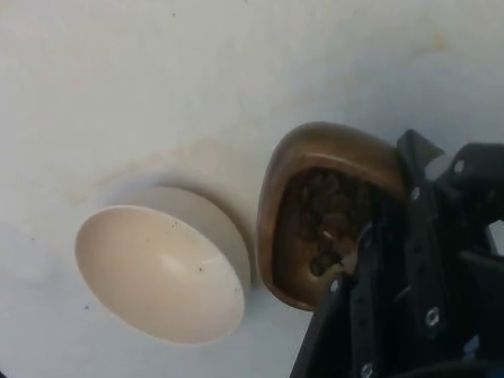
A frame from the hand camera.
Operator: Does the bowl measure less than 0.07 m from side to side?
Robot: No.
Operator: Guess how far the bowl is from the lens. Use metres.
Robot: The depth is 0.501 m.
